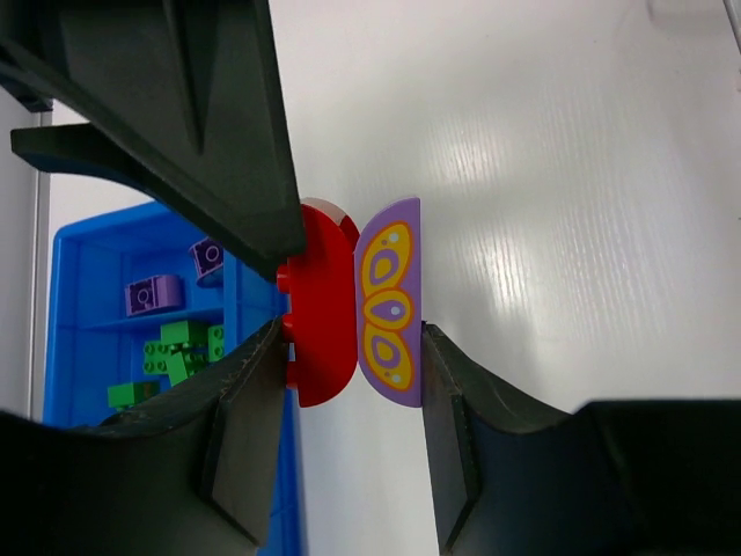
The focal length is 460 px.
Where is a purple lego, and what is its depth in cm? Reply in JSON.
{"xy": [158, 294], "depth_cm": 43.2}
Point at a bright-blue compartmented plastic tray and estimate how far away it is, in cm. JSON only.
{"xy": [114, 249], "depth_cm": 44.8}
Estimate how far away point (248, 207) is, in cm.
11.9
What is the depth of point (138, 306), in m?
0.441
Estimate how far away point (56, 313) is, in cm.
39.1
